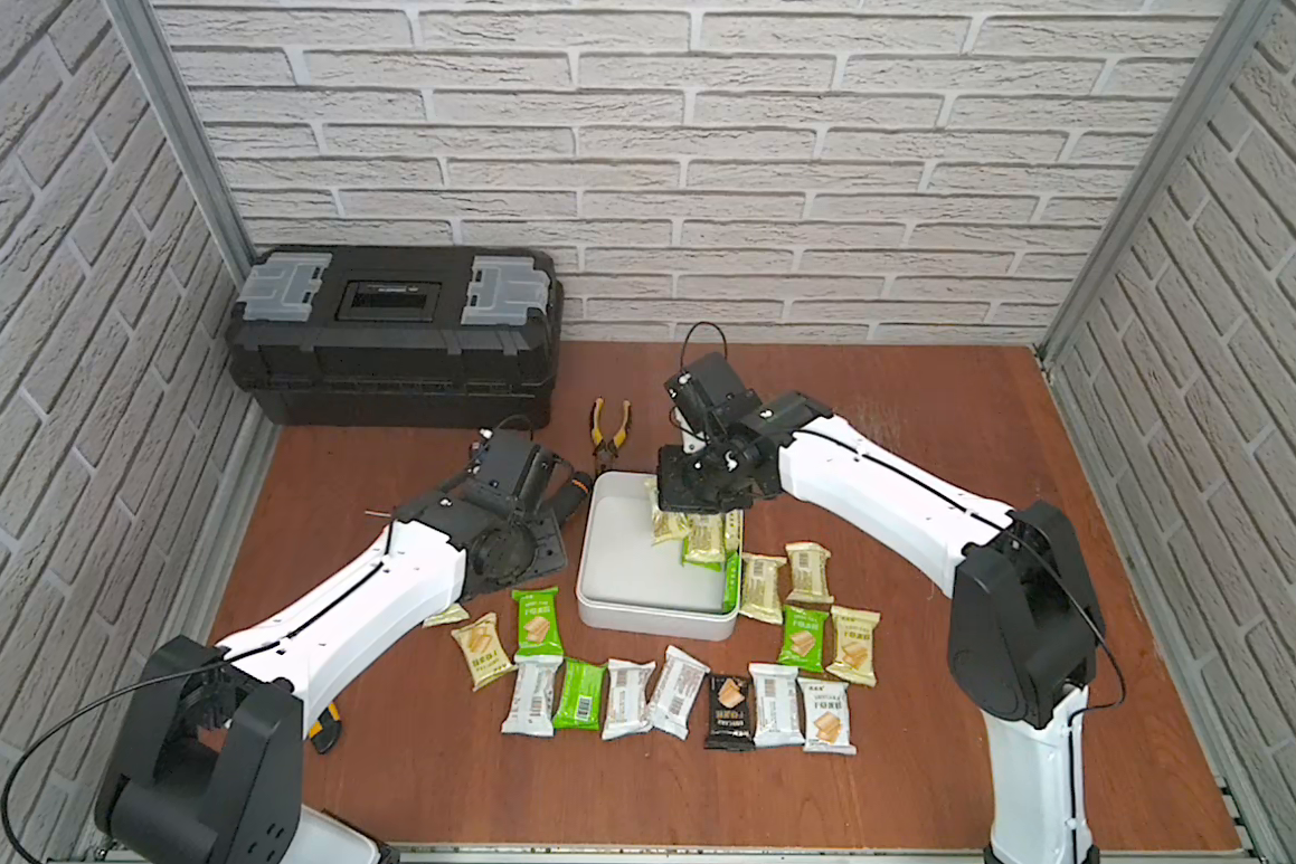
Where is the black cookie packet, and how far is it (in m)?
(730, 700), 0.875 m
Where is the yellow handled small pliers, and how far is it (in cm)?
(604, 457), 109.2 cm
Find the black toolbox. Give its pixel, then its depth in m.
(432, 338), 1.007 m
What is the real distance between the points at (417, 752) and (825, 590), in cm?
49.0
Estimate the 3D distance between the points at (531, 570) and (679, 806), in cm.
28.9
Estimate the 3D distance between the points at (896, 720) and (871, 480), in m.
0.409
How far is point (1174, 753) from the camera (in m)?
0.862
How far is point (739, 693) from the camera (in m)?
0.883
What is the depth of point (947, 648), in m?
0.567
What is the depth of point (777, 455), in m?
0.662
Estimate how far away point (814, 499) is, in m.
0.656
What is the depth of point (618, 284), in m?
1.182
